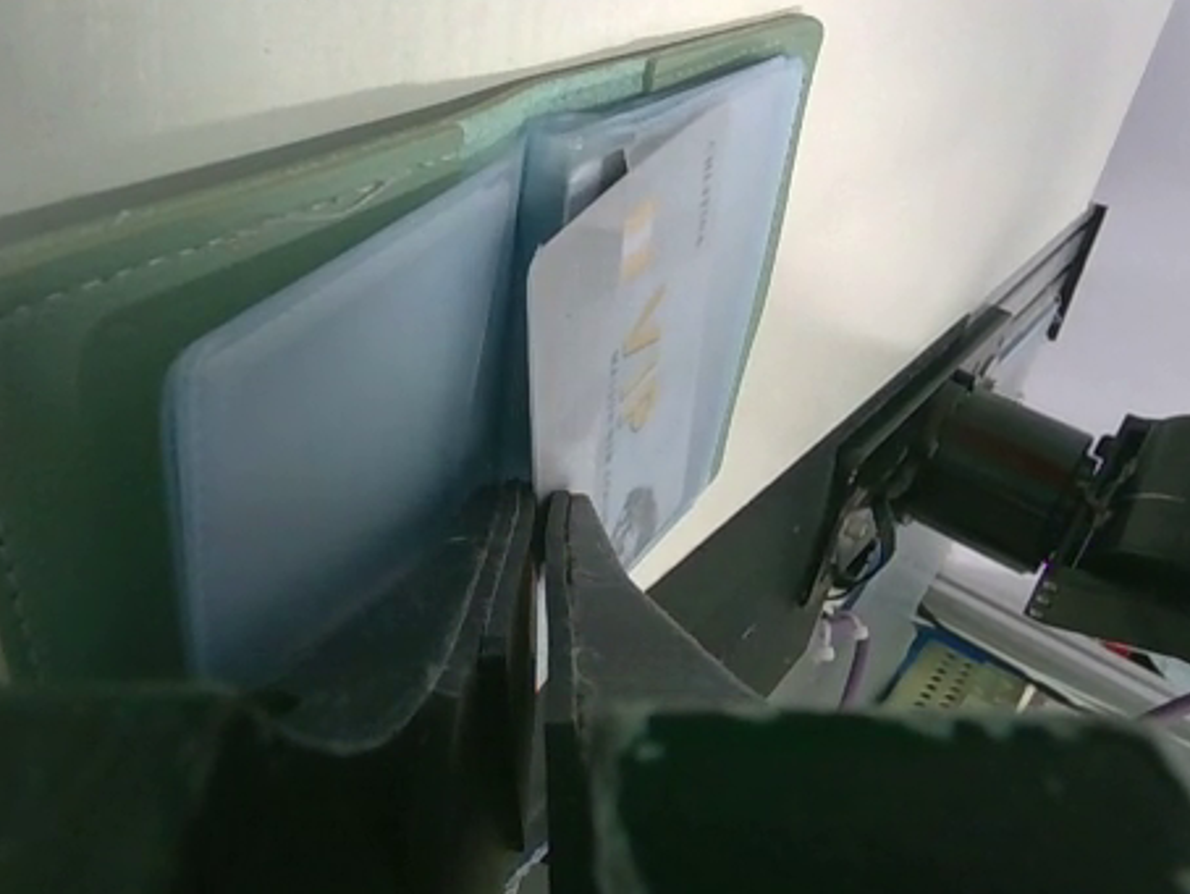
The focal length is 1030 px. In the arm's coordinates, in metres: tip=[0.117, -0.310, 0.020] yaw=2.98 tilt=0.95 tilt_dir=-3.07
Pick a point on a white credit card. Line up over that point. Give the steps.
White credit card: pixel (640, 342)
Going straight down, the gripper lands at: (477, 466)
Gap right in the image ≈ 0.024 m
Gap up in the image ≈ 0.015 m
Image right, in the arm's axes = (cos(yaw), sin(yaw)) = (cos(2.98), sin(2.98)) = (-0.987, 0.161)
Image up, in the arm's axes = (-sin(yaw), cos(yaw)) = (-0.161, -0.987)
Move = gap right × image right + gap up × image up = 0.024 × (-0.987, 0.161) + 0.015 × (-0.161, -0.987) = (-0.026, -0.011) m
New position = tip + move = (0.117, -0.310) + (-0.026, -0.011) = (0.091, -0.321) m
Distance to move = √((-0.026)² + (-0.011)²) = 0.028 m
Lined up already (within 0.02 m)? 0.028 ≥ 0.02, so no
